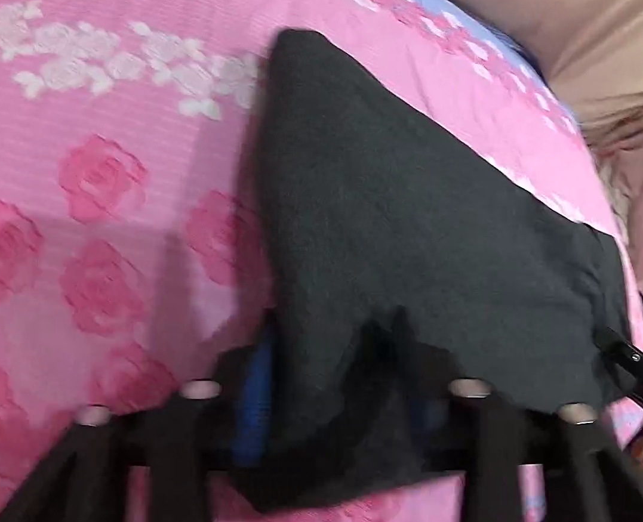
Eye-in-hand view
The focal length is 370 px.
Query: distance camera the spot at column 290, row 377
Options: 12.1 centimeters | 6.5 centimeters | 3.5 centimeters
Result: 12.1 centimeters
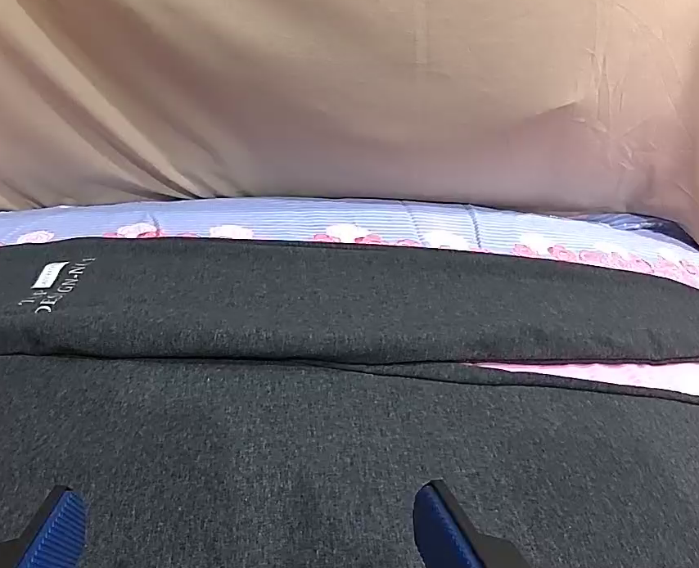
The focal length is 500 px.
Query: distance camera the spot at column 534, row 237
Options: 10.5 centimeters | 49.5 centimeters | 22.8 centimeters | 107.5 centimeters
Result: 49.5 centimeters
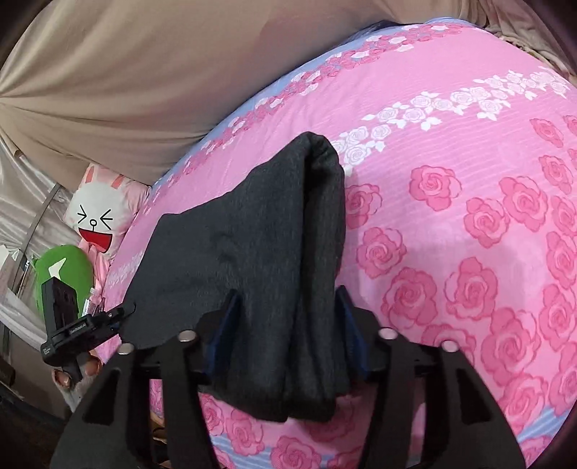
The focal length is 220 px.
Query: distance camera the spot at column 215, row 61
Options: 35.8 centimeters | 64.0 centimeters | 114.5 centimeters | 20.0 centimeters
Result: 35.8 centimeters
